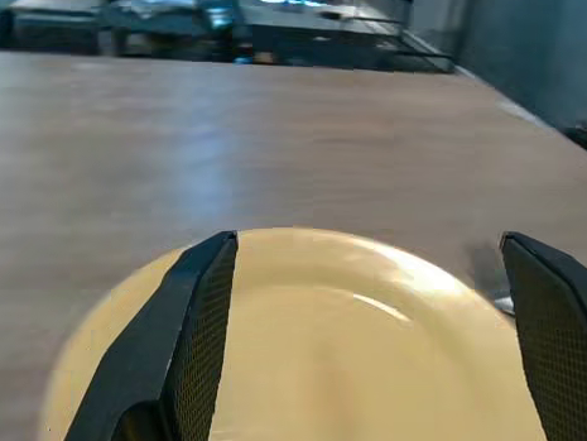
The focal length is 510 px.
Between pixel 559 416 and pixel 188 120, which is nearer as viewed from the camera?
pixel 559 416

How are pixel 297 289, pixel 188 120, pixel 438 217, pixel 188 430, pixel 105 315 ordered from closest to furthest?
pixel 188 430, pixel 105 315, pixel 297 289, pixel 438 217, pixel 188 120

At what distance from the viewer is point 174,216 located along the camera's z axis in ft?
1.13

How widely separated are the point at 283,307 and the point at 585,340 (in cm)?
20.6

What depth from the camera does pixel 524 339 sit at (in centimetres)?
10.0

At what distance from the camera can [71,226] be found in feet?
1.06

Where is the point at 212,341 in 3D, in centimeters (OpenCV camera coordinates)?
(-1.4, 2.1, 9.0)

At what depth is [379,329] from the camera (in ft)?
0.88

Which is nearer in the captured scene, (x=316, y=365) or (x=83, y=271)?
(x=316, y=365)

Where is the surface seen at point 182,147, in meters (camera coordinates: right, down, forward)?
(-0.094, -0.062, 0.432)

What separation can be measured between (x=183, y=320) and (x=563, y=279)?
2.44 inches

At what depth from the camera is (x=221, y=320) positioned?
98 mm

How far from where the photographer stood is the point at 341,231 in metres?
0.35

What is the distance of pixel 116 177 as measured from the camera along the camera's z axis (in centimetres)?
38.0

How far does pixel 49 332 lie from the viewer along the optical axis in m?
0.25

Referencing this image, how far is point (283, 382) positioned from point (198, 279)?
0.16 metres

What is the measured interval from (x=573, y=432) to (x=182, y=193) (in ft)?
1.05

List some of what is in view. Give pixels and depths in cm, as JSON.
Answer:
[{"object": "plate", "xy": [325, 378], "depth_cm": 23.9}]
